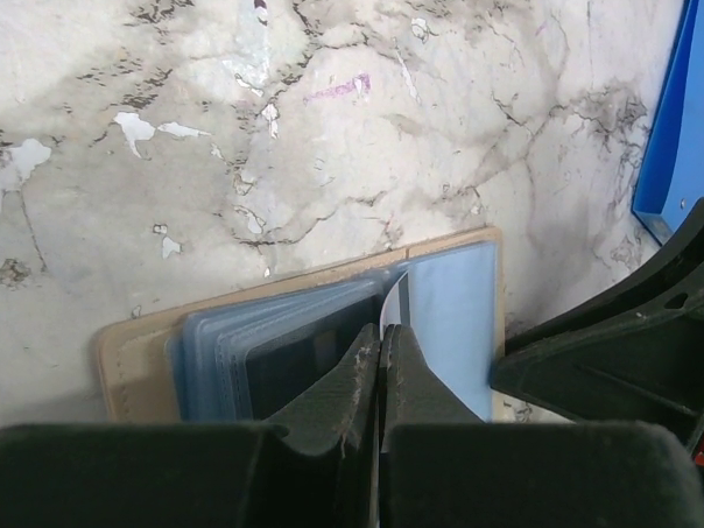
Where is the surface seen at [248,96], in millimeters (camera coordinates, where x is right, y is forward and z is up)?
(-26, 134, 43)

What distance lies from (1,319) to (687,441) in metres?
0.215

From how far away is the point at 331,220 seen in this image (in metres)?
0.158

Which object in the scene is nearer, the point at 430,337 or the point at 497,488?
the point at 497,488

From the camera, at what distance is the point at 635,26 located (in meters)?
0.287

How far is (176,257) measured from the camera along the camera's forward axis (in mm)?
129

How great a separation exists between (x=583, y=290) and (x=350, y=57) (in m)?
0.213

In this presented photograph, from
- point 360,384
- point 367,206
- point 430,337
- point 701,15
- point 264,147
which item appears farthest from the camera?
point 701,15

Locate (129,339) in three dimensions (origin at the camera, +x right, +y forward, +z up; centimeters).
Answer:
(-5.1, 12.4, -1.8)

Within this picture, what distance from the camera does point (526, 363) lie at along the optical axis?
204 mm

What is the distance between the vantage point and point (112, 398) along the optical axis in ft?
0.403

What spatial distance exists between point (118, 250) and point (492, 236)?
0.491 ft

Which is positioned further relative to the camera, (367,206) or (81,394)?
(367,206)

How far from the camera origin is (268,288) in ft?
0.482

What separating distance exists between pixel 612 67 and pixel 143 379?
0.285 m

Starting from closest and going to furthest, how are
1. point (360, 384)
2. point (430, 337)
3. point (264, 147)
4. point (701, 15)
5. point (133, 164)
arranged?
point (360, 384)
point (133, 164)
point (264, 147)
point (430, 337)
point (701, 15)

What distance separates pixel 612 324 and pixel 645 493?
7.04 inches

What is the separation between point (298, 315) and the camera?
0.146 metres

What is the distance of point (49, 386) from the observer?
11.5 cm

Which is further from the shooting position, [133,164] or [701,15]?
[701,15]

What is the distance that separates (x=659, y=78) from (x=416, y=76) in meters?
0.251

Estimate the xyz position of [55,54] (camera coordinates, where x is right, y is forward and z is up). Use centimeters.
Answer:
(-5.8, 10.7, 4.1)

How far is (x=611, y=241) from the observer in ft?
1.013
